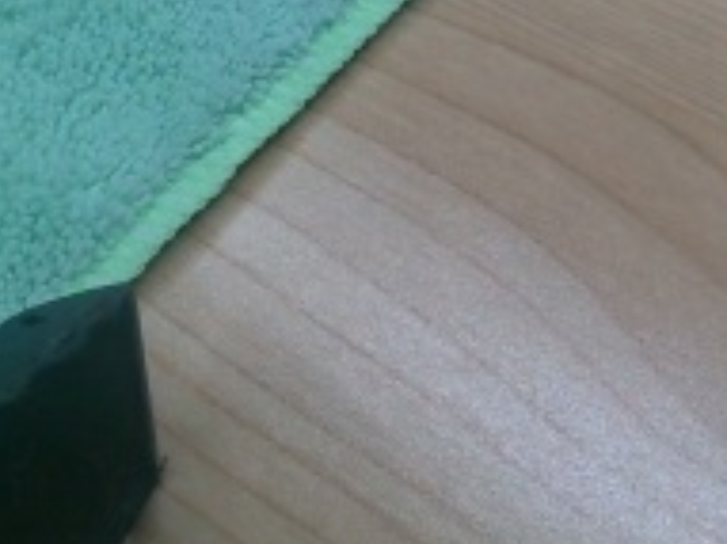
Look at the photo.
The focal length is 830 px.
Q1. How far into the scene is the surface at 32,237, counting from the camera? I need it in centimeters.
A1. 11.7 centimeters.

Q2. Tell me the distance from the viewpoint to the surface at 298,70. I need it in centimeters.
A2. 12.4 centimeters.

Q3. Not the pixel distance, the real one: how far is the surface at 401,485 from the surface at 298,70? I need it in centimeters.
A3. 6.2 centimeters.

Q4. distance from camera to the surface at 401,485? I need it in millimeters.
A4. 96 millimeters.

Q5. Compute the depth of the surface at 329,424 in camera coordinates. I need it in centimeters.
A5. 10.0 centimeters.

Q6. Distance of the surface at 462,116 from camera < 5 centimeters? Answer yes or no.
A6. No.

